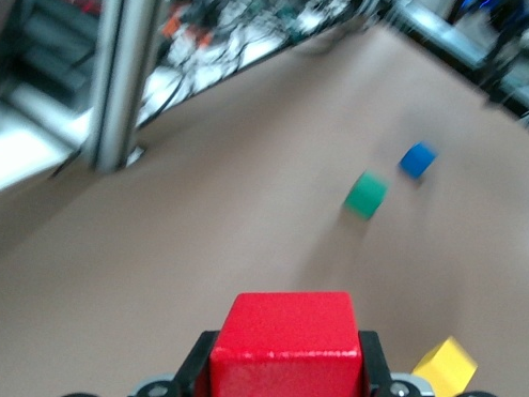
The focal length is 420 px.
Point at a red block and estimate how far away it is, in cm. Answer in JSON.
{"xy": [284, 365], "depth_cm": 12.5}
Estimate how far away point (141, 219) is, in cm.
50.2
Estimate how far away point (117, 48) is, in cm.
41.2
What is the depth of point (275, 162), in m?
0.699
